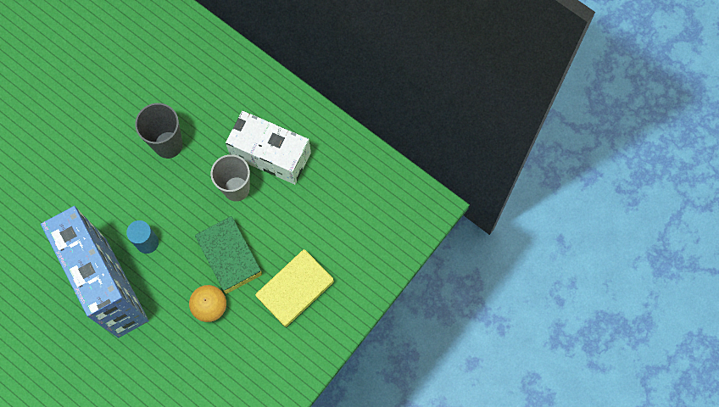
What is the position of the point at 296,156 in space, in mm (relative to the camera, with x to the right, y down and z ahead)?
(-108, -80, 1815)

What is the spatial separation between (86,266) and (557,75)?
796 mm

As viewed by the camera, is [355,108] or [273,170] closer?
[273,170]

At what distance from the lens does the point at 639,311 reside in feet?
8.61

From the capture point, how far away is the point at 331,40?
228.6 centimetres

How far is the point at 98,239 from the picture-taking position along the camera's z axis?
1.73 meters

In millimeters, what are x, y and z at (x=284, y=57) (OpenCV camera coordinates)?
(-185, -360, 2619)

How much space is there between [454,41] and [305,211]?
0.40 m

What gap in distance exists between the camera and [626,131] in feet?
9.04

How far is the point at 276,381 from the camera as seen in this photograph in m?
1.78

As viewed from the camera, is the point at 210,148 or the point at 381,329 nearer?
the point at 210,148

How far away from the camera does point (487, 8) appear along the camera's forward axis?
5.511ft

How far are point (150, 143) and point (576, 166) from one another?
4.281ft

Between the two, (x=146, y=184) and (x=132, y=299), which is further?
(x=146, y=184)

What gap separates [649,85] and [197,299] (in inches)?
59.95

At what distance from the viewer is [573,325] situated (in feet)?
8.58

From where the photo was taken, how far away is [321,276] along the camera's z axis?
1.80 m
